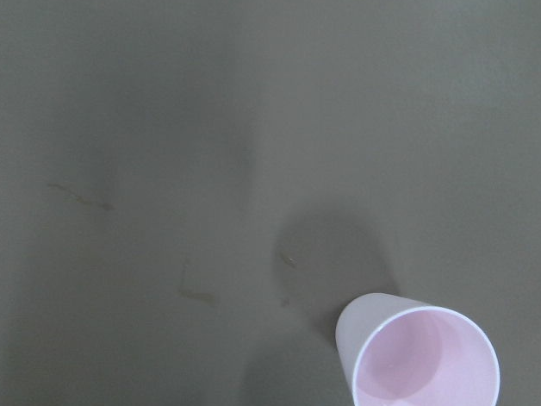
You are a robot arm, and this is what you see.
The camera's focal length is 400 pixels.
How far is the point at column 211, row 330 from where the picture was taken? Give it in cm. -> 27.1 cm.
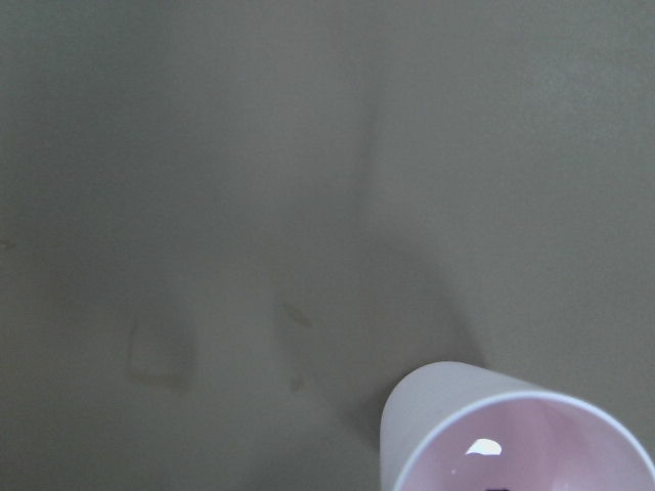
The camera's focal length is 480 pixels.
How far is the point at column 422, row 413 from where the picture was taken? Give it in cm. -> 16.0 cm.
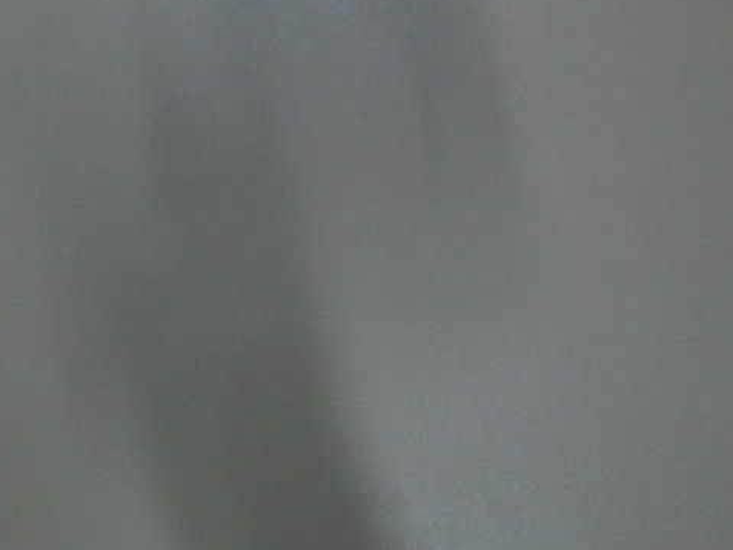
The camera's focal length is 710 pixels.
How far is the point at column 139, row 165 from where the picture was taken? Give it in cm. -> 33.5 cm.
